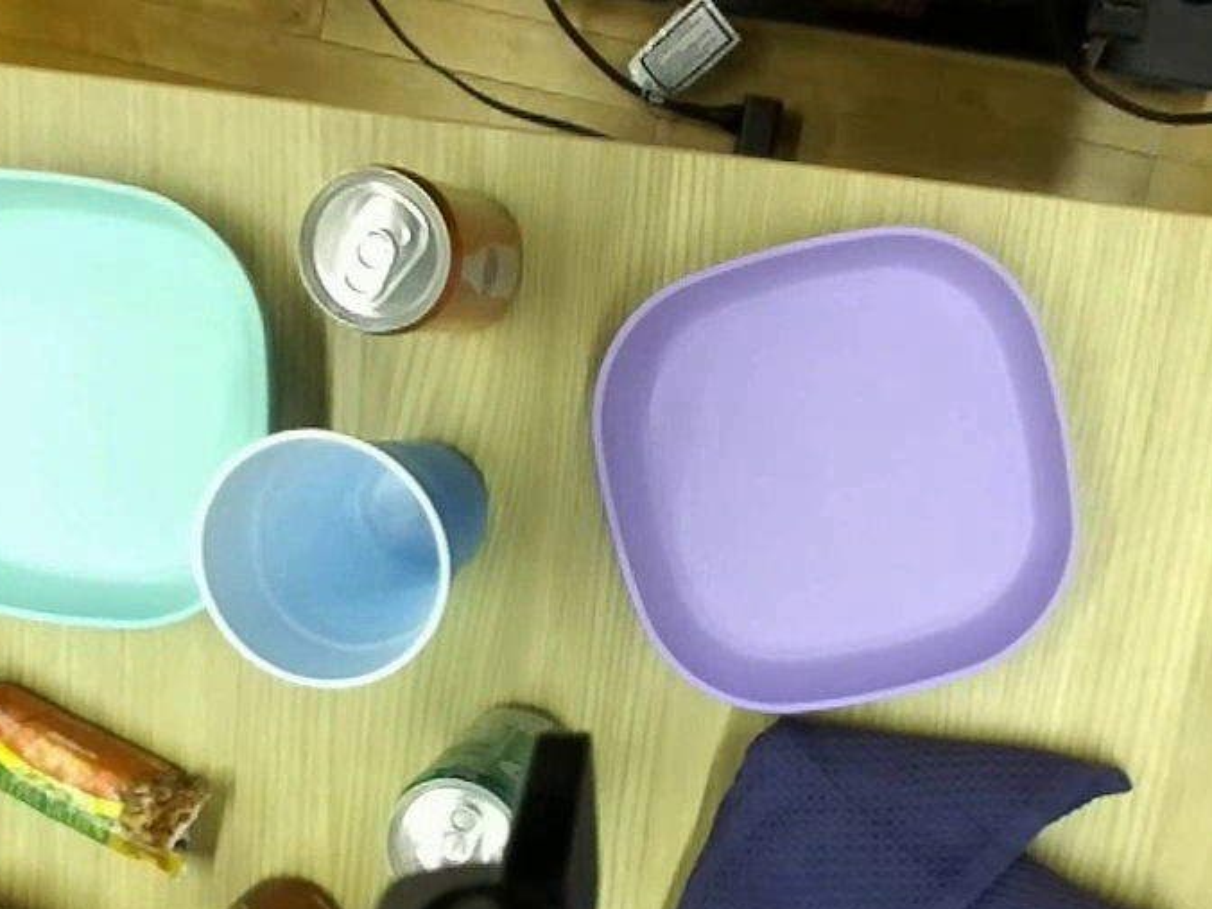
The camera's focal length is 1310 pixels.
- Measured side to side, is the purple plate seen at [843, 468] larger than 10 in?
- No.
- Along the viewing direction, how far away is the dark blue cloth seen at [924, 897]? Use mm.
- About 545 mm.
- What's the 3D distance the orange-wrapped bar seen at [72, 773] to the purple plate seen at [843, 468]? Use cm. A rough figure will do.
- About 37 cm.
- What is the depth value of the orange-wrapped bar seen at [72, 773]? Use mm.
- About 586 mm.
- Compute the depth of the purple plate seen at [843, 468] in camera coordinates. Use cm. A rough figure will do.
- About 55 cm.
